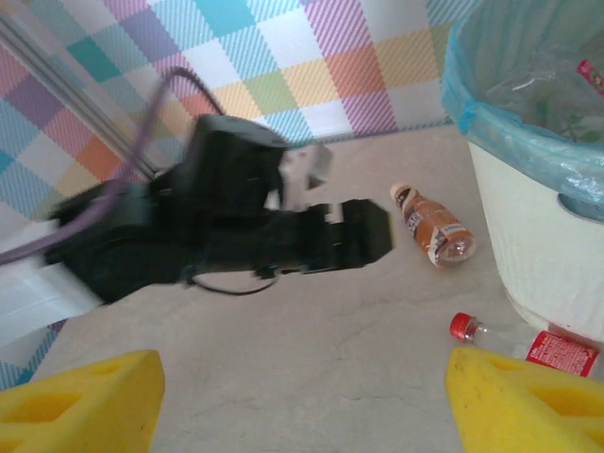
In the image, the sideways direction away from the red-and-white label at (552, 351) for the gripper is left.
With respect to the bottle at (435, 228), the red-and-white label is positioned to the right in the frame.
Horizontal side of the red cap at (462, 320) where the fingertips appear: left
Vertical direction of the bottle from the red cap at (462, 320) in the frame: up
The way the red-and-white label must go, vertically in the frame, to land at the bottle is up.
